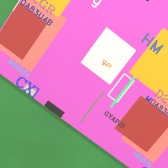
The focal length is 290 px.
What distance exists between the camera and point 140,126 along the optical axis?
0.743ft

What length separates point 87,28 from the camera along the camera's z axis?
8.73 inches

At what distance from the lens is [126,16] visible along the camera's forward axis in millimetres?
214

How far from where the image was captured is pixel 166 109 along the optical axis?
219 mm

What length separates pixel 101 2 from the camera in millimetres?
216

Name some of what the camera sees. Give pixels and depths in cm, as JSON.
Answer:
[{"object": "book", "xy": [164, 21], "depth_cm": 20.8}]

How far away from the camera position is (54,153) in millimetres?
260
